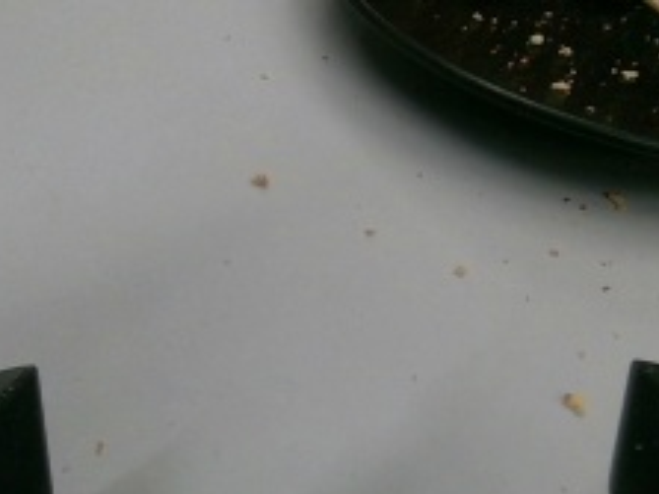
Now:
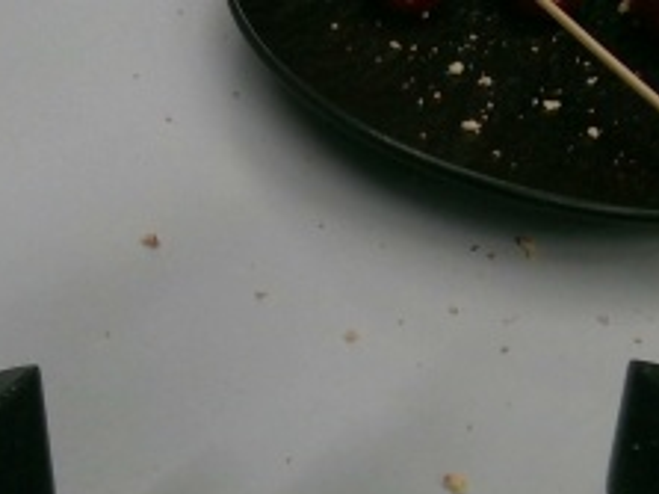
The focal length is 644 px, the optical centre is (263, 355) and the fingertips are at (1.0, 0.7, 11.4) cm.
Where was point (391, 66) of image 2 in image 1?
[477, 34]
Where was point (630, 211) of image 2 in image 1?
out of view
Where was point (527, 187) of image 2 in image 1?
[623, 132]
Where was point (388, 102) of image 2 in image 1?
[480, 62]
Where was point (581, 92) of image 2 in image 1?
[655, 65]
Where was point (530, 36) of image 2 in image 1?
[601, 15]
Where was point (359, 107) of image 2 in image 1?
[459, 63]
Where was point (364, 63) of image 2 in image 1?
[453, 30]
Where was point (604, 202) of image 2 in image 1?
out of view
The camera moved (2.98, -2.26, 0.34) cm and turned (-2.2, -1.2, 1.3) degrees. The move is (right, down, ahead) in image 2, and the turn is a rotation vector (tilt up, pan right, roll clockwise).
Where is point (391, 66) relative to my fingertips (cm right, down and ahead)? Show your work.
Same point in image 1: (477, 34)
Lens distortion: small
Corrected for the turn = (477, 34) rotated by (2.2, 1.2, -1.3) degrees = (489, -5)
Disparity in x = 489 - 391 = 98 px
Pixels from centre = 489 - 263 = 226 px
Depth = (focal length * move right - pixels from centre * move ahead) / disparity = (644 * 2.98 - 226 * 0.34) / 98 = (1919.12 - 76.84) / 98 = 1842.28 / 98 = 18.8 cm
Right of the camera = (x - centre x) * depth / focal length = (391 - 263) * 18.8 / 644 = 3.7 cm
Down from the camera = (y - centre y) * depth / focal length = (66 - 355) * 18.8 / 644 = -8.4 cm
Offset = (right, down, depth) - fingertips = (3.7, -8.4, 18.8) - (1.0, 0.7, 11.4) = (2.7, -9.1, 7.4) cm
Between the fingers? no
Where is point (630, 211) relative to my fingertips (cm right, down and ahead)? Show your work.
Same point in image 1: out of view, so can't triangulate
Depth by eye: about 14.4 cm
Right of the camera = (x - centre x) * depth / focal length = (630 - 263) * 14.4 / 644 = 8.2 cm
Down from the camera = (y - centre y) * depth / focal length = (211 - 355) * 14.4 / 644 = -3.2 cm
Offset = (right, down, depth) - fingertips = (8.2, -3.2, 14.4) - (1.0, 0.7, 11.4) = (7.2, -3.9, 3.0) cm
Between the fingers? no
